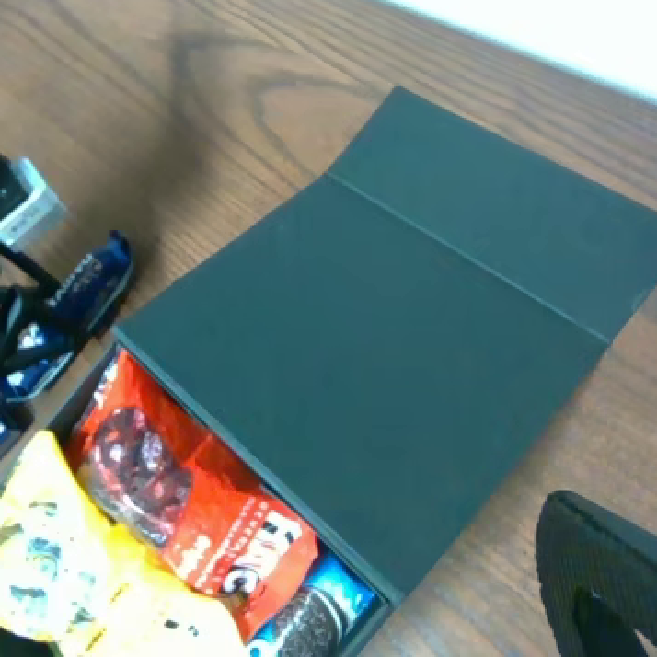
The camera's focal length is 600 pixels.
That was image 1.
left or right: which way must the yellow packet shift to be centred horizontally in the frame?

right

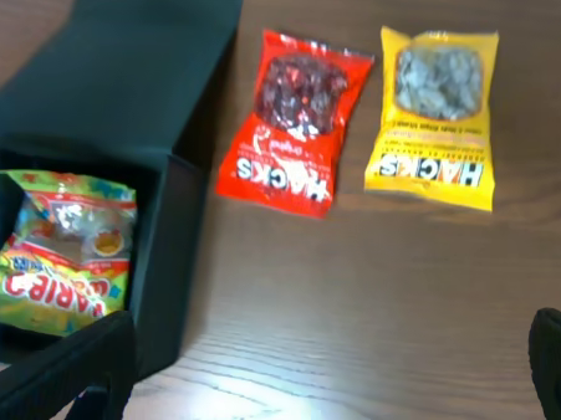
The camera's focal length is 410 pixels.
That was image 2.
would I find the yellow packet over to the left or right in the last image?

right

